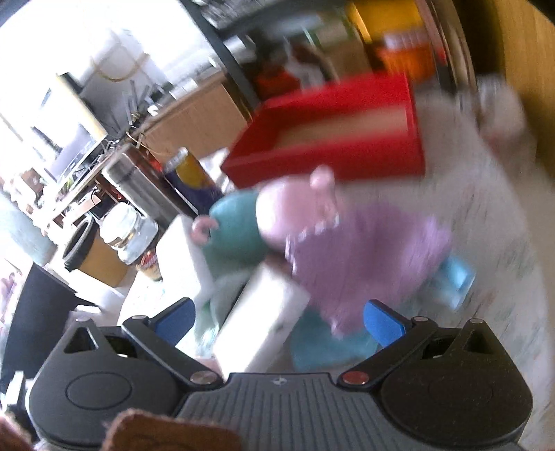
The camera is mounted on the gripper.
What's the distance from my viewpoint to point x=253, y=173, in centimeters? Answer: About 35.8 cm.
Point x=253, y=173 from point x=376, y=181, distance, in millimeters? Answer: That's roughly 169 mm.
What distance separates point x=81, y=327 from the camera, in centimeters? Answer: Depth: 6.5 cm.
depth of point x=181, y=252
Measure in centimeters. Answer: It's 24.3 cm away.
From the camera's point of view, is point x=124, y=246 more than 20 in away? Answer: no
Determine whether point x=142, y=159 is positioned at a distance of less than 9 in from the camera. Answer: no
